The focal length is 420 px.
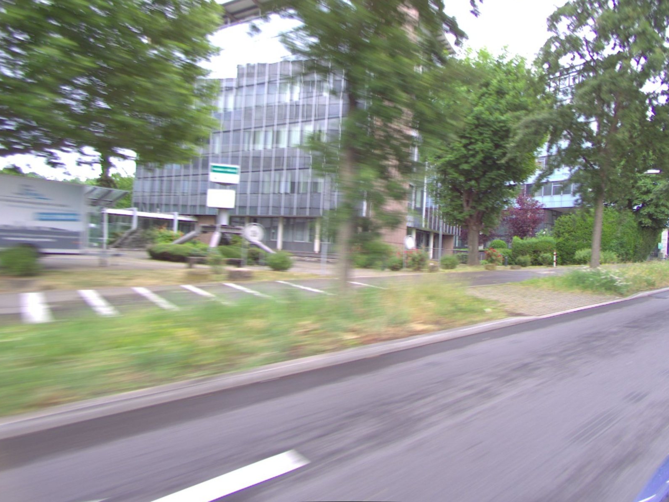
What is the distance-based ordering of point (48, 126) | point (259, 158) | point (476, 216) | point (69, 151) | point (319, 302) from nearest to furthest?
point (319, 302) < point (48, 126) < point (69, 151) < point (476, 216) < point (259, 158)

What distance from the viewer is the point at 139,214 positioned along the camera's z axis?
35.9m

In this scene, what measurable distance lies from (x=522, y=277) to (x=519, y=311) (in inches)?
303

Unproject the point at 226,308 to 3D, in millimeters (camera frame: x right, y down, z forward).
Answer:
(-1538, 780, 5994)

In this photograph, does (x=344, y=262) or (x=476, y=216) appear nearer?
(x=344, y=262)

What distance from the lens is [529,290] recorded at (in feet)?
41.1

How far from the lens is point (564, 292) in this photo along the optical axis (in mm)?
12848

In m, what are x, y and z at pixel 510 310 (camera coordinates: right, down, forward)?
(4.03, 1.30, 9.34)

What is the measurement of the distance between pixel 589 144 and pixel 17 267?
20.5 meters

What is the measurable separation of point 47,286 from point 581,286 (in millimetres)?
15196

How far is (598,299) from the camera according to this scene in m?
11.6

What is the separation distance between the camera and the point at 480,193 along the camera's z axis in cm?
2301

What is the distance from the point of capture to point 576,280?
1420 centimetres

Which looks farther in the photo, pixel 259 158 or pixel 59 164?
pixel 259 158

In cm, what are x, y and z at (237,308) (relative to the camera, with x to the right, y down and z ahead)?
(-139, 79, 601)

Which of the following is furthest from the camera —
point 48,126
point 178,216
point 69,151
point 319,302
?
point 178,216

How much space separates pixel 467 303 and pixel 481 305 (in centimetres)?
60

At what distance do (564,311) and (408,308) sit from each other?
4651mm

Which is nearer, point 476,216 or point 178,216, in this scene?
point 476,216

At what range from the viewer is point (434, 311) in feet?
25.4

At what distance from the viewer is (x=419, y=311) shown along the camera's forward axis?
297 inches

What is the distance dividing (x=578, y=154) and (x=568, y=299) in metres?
9.82

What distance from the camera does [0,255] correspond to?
32.2 ft
